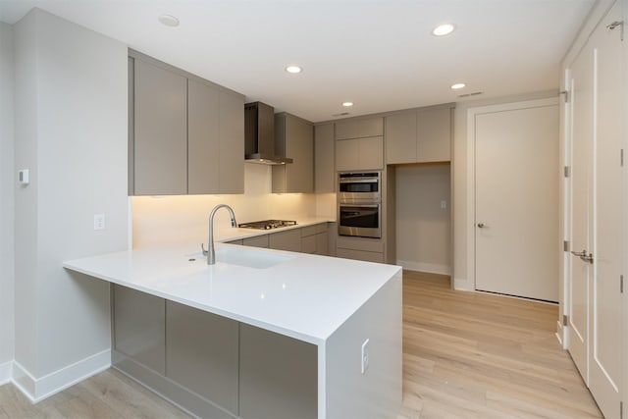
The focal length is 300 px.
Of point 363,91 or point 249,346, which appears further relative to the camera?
point 363,91

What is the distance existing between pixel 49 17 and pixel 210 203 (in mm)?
2099

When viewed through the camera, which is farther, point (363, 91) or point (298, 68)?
point (363, 91)

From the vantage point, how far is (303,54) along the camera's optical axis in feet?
8.13

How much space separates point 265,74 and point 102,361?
2.79 metres

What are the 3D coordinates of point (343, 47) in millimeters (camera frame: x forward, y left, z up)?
(2361, -239, 1295)

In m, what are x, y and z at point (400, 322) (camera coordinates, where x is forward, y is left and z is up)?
(1.76, -0.52, -0.67)

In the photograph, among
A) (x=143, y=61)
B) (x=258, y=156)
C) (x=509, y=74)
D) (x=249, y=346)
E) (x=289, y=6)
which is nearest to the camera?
(x=249, y=346)

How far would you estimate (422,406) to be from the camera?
1857 mm

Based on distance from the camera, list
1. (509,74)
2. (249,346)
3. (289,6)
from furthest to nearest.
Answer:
(509,74) > (289,6) > (249,346)

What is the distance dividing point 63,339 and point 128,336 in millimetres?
388

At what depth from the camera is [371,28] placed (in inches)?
82.5

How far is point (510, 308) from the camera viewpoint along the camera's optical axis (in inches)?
133

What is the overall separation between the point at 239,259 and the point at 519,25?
104 inches

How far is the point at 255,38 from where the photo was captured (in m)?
2.22

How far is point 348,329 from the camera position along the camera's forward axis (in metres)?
1.12

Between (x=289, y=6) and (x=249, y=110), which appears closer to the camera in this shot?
(x=289, y=6)

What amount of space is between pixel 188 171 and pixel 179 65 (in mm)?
953

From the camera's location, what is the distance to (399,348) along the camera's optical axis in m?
1.75

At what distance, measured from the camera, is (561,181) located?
2.45m

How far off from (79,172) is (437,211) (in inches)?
178

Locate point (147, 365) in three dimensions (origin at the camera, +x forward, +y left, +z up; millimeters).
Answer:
(2027, 1142, -1071)

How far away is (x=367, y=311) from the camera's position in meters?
1.28
